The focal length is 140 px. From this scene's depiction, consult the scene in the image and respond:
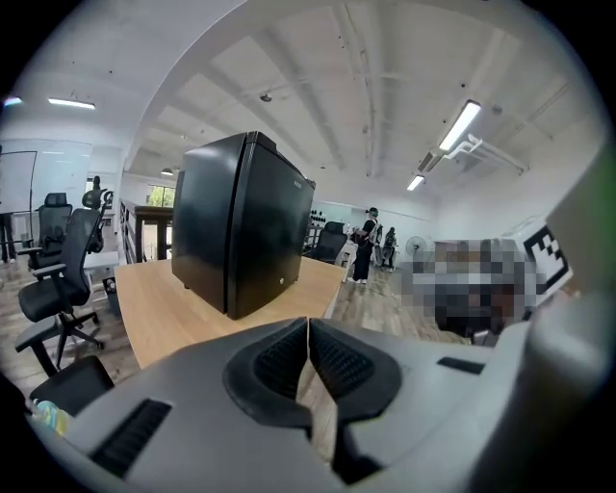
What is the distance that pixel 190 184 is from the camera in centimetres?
36.9

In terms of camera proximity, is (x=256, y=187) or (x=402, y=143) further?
(x=402, y=143)

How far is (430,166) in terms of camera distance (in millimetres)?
2403

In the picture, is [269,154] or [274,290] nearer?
[269,154]

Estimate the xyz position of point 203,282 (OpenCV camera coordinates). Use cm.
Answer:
(-30.7, 10.8, 37.1)

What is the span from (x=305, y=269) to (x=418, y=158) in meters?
4.605

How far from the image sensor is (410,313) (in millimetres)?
2102

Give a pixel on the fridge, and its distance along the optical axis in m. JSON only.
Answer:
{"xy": [241, 222], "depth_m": 0.307}

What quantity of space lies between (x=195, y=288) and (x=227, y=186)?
13.42 inches

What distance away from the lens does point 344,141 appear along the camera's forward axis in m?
3.748

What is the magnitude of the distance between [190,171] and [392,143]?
447.8cm

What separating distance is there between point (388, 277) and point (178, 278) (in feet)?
15.614

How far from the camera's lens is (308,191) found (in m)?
0.586

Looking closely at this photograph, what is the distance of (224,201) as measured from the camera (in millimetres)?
310

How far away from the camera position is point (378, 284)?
11.031 feet

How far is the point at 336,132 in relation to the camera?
134.46 inches

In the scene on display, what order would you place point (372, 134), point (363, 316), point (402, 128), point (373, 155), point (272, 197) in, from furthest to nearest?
point (373, 155), point (372, 134), point (402, 128), point (363, 316), point (272, 197)

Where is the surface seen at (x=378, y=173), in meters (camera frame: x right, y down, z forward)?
(2.885, -2.946, 5.217)
